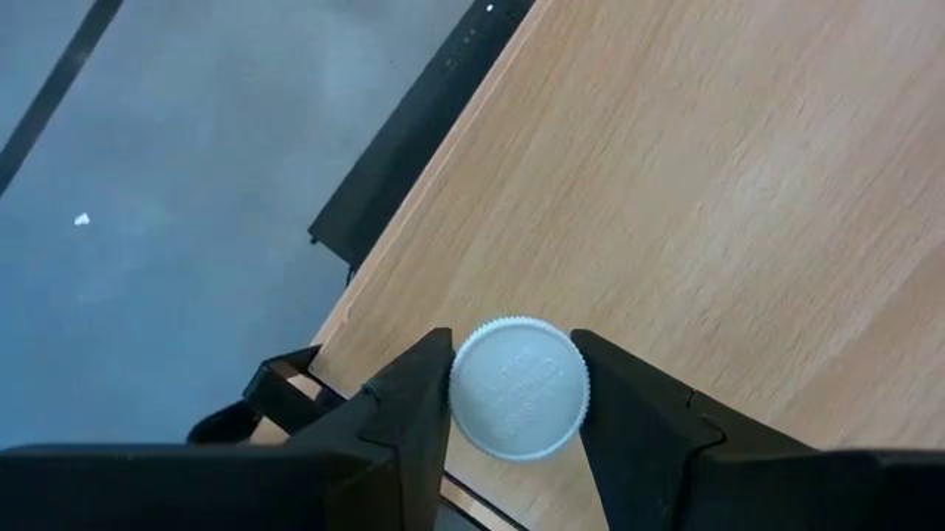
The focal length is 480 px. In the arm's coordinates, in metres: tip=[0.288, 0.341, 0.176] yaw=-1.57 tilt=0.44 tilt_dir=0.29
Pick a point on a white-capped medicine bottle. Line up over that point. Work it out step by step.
White-capped medicine bottle: at (516, 387)
Going straight down, the gripper lands at: (519, 352)
Gap right in the picture ~ 0.000 m
Gap up in the picture ~ -0.004 m
Picture right, in the arm's axes = (cos(yaw), sin(yaw)) = (cos(-1.57), sin(-1.57)) = (0.001, -1.000)
Picture up, in the arm's axes = (-sin(yaw), cos(yaw)) = (1.000, 0.001)
Move = gap right * picture right + gap up * picture up = 0.000 * (0.001, -1.000) + (-0.004) * (1.000, 0.001) = (-0.004, 0.000) m
Goal = tip + move = (0.288, 0.341) + (-0.004, 0.000) = (0.284, 0.341) m
Distance to move = sqrt((-0.004)**2 + 0.000**2) = 0.004 m
Lined up before the move (within 0.02 m)? 0.004 < 0.02, so yes
